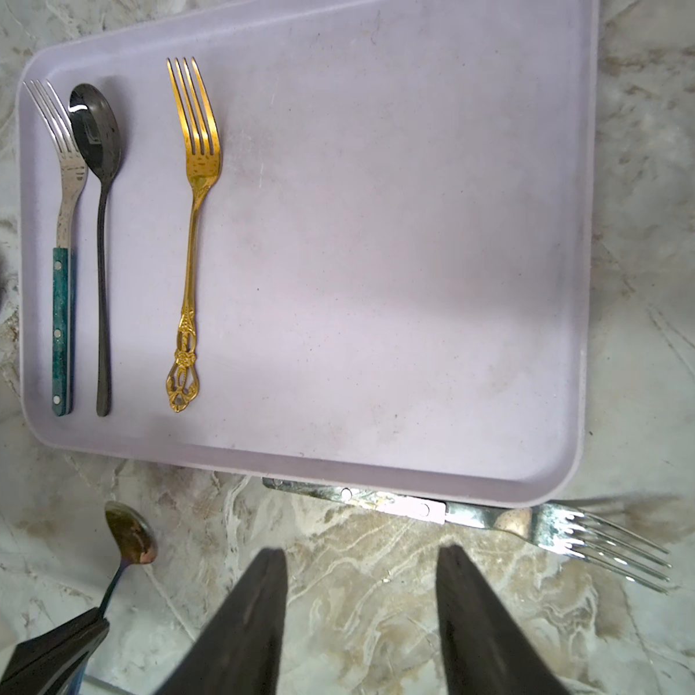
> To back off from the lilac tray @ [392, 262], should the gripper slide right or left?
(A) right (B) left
B
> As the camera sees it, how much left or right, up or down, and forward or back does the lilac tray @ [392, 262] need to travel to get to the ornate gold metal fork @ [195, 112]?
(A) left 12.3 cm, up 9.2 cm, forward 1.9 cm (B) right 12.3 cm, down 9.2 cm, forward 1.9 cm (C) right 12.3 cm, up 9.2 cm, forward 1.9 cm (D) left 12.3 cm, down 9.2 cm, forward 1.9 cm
A
